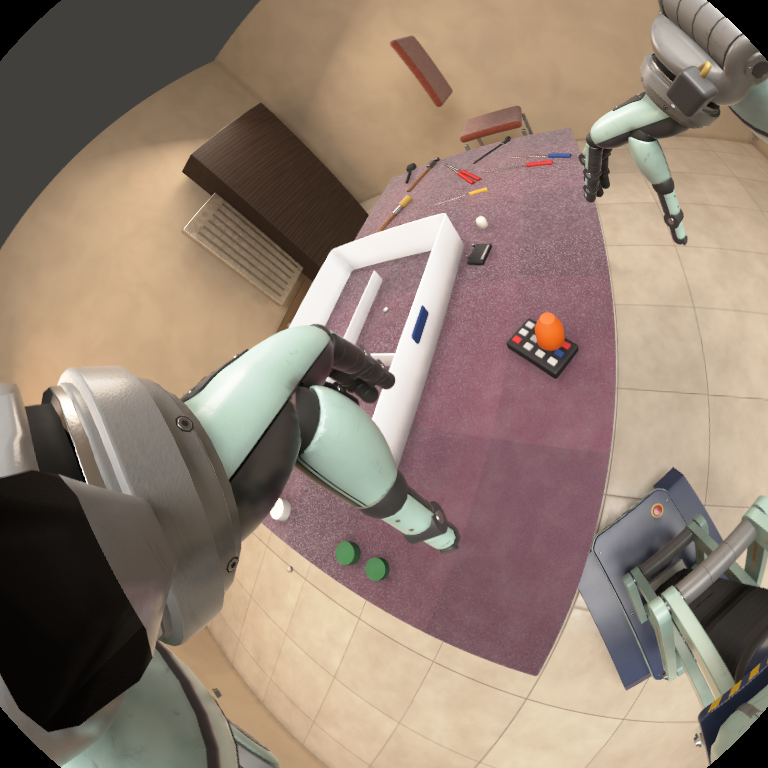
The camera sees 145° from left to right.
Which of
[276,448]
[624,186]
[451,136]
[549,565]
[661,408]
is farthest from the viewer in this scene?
[451,136]

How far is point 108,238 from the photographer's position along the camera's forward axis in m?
1.493

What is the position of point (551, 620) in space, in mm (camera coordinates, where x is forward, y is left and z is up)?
(313, -257, -363)

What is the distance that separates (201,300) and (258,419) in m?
2.777

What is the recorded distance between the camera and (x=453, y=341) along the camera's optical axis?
0.674 m

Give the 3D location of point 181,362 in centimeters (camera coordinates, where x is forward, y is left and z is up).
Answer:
(215.5, 170.9, 18.1)

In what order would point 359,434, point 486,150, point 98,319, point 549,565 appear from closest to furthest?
point 359,434
point 549,565
point 486,150
point 98,319

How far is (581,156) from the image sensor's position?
0.688 feet

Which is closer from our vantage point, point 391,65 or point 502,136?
point 391,65

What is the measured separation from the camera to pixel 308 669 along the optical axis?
1.159m

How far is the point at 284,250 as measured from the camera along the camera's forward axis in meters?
2.621

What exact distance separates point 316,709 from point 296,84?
519.0 cm

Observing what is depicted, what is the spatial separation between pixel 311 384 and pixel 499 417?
49.7cm

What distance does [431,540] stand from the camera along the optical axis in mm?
129

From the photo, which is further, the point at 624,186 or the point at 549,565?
the point at 624,186

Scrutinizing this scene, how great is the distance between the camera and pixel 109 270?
5.123 feet

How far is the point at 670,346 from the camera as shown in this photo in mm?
905

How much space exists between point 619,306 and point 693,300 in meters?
0.434

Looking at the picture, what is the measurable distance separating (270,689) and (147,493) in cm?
244.6

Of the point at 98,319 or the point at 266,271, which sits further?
the point at 266,271

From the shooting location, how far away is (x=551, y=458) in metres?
0.441

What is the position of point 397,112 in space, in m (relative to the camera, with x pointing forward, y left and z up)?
(2.181, -0.136, 2.737)

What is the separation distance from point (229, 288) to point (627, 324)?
2.958 m
